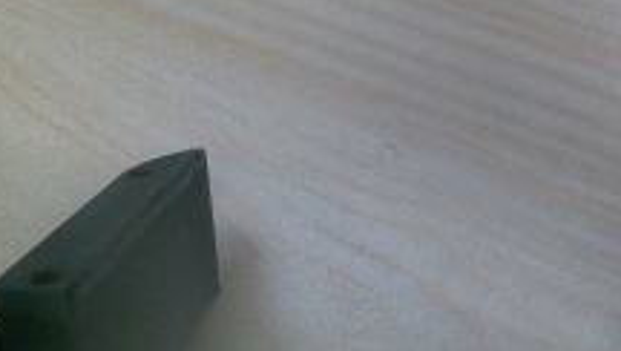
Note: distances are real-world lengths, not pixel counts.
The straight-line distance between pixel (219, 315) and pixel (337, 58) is 2 inches.
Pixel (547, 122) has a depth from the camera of 4 inches.
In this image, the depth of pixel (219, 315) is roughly 4 inches.
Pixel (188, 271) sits 3 inches from the camera.
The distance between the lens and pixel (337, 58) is 5 inches.
